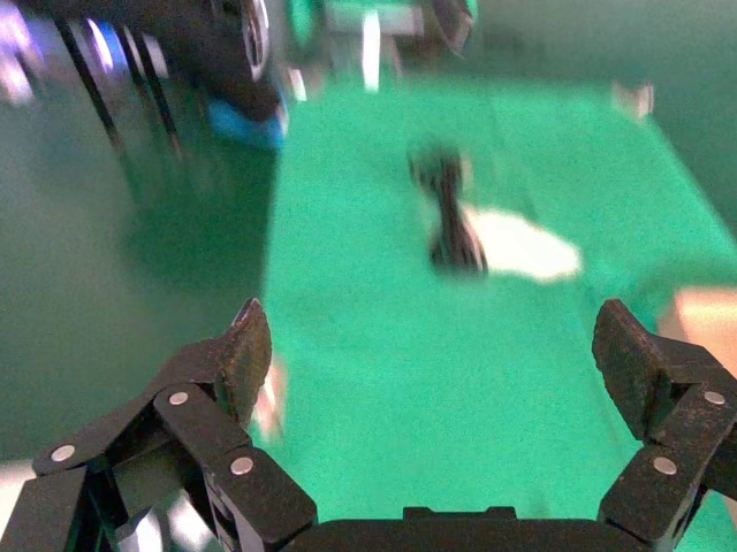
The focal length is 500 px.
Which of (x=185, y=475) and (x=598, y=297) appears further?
(x=598, y=297)

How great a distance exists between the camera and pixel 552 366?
46.5 centimetres

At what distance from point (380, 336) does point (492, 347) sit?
108 mm

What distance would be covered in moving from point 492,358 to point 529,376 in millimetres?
37

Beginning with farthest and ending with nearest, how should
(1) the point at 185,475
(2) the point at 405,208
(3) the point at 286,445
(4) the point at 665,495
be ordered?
(2) the point at 405,208
(3) the point at 286,445
(1) the point at 185,475
(4) the point at 665,495

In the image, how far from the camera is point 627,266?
54.2 cm

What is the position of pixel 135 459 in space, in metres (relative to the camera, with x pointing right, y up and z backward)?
(-0.042, -0.034, -0.093)

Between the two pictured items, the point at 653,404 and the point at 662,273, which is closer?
the point at 653,404

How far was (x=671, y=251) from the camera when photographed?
55.8 centimetres

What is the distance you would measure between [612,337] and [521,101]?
0.67 meters

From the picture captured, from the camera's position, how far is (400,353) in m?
0.47

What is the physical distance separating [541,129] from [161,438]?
68.9cm

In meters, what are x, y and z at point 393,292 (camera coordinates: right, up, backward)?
(0.026, -0.017, -0.507)

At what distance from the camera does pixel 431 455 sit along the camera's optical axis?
411 mm

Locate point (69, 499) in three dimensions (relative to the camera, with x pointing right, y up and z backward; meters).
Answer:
(-0.045, -0.034, -0.078)

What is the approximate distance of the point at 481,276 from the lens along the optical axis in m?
0.53

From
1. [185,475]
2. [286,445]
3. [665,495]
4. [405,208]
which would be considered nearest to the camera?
[665,495]

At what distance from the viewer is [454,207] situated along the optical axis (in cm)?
58.3

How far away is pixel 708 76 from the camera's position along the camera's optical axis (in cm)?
100.2

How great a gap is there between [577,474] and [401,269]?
0.25 metres

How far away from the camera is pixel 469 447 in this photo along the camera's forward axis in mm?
415

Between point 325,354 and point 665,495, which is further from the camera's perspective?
point 325,354

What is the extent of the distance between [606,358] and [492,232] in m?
0.44
